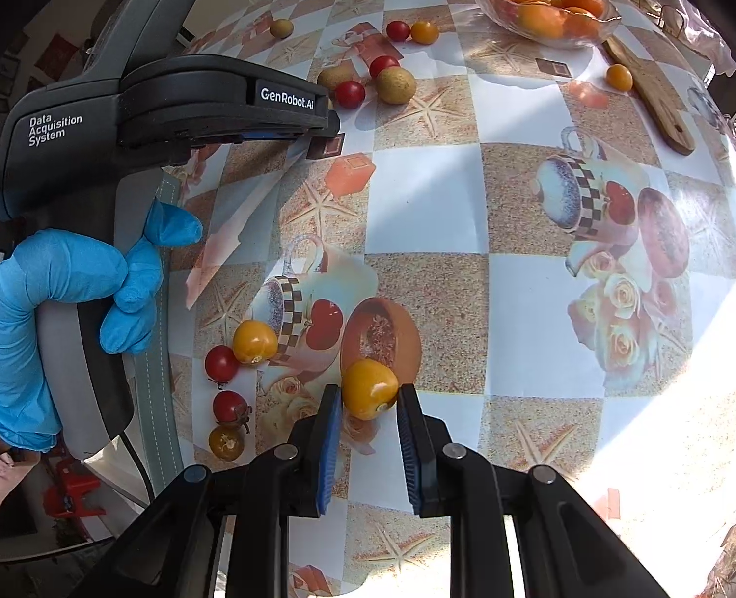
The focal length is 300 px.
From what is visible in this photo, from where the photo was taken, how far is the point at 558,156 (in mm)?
129

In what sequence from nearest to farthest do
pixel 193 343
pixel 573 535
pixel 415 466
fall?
pixel 573 535, pixel 415 466, pixel 193 343

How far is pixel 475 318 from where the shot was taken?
13.3cm

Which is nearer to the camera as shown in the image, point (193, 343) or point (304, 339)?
point (304, 339)

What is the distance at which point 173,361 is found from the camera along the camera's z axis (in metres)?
0.196

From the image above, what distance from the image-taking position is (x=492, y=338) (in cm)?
12.8

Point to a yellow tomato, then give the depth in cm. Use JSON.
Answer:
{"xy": [255, 341], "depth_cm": 14.8}

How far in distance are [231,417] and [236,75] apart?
0.163 metres

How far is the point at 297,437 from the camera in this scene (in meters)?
0.085

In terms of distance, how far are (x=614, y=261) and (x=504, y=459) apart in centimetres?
11.1

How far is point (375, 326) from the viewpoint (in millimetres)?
148

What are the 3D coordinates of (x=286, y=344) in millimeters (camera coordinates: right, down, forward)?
(-45, 25, 163)

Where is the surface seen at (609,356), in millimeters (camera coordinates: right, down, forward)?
(114, 25, 107)

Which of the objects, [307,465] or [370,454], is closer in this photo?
[307,465]

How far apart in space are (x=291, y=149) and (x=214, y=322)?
0.129 metres

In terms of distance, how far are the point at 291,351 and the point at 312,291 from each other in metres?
0.035

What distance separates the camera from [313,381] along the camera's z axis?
154 mm

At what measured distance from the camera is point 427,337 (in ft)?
0.454
